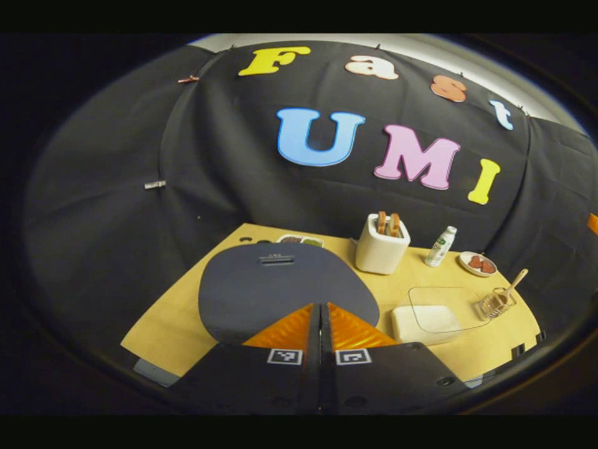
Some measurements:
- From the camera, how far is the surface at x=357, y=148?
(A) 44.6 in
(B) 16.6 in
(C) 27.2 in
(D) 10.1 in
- C
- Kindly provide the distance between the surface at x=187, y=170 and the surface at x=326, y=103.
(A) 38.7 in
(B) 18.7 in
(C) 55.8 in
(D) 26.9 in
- D
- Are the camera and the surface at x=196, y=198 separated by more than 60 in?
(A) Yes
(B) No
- B
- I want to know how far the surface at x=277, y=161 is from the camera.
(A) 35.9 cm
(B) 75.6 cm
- B
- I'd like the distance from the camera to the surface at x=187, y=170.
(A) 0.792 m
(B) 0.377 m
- A
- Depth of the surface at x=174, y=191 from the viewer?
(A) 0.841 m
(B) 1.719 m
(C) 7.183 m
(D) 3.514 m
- A
